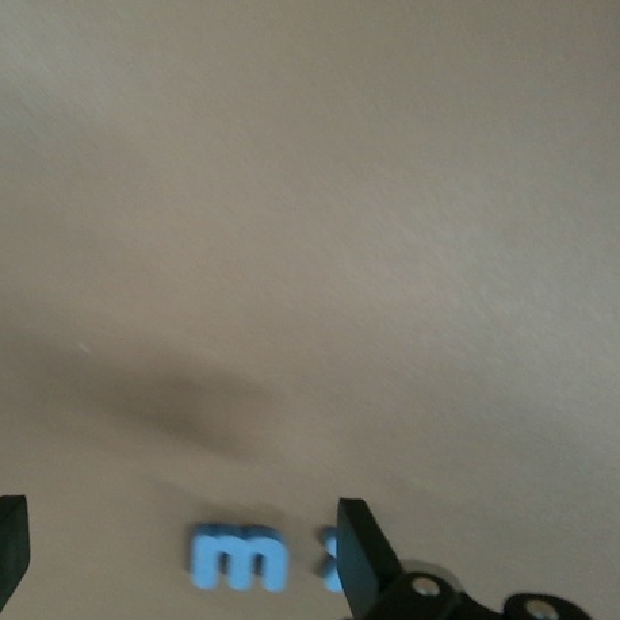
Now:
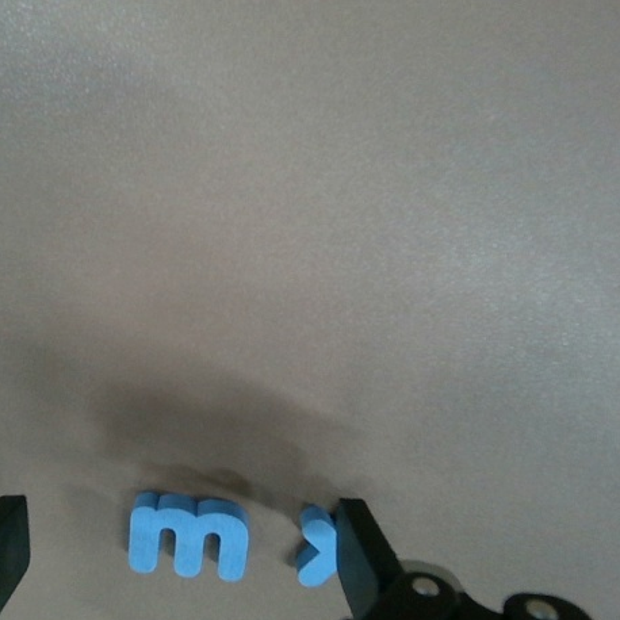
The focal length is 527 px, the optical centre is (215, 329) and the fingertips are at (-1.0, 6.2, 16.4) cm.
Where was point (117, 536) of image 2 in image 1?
[179, 559]
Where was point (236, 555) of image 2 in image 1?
[277, 570]
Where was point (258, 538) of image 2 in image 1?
[293, 556]
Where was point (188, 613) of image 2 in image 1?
out of view
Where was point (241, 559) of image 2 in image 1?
[281, 574]
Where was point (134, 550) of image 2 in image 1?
[196, 570]
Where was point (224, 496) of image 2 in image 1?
[265, 523]
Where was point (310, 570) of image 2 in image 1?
[333, 578]
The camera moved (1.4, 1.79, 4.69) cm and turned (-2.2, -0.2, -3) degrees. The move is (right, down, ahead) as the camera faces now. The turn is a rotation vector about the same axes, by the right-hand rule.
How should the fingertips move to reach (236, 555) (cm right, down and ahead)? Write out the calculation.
In image 1: (277, 570)
Lens distortion: small
Corrected for the turn = (277, 570) rotated by (2.2, 0.2, 3) degrees = (266, 549)
Parallax in x = 266 - 236 = 30 px
Pixels from centre = 266 - 215 = 51 px
Depth = (focal length × move right - pixels from centre × move ahead) / parallax = (527 × 1.4 - 51 × 4.69) / 30 = (737.8 - 239.19) / 30 = 498.61 / 30 = 16.6 cm
Right of the camera = (x - centre x) × depth / focal length = (236 - 215) × 16.6 / 527 = 0.7 cm
Down from the camera = (y - centre y) × depth / focal length = (555 - 329) × 16.6 / 527 = 7.1 cm
Offset = (right, down, depth) - fingertips = (0.7, 7.1, 16.6) - (-1.0, 6.2, 16.4) = (1.7, 0.9, 0.2) cm
Is that point where the fingertips would close? maybe
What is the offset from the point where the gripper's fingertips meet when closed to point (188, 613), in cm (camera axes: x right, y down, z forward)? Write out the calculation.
In image 1: out of view, so can't triangulate
Depth by eye ≈ 17.4 cm
Right of the camera = (x - centre x) × depth / focal length = (188 - 215) × 17.4 / 527 = -0.9 cm
Down from the camera = (y - centre y) × depth / focal length = (613 - 329) × 17.4 / 527 = 9.4 cm
Offset = (right, down, depth) - fingertips = (-0.9, 9.4, 17.4) - (-1.0, 6.2, 16.4) = (0.1, 3.2, 1.0) cm
Is that point where the fingertips would close? no
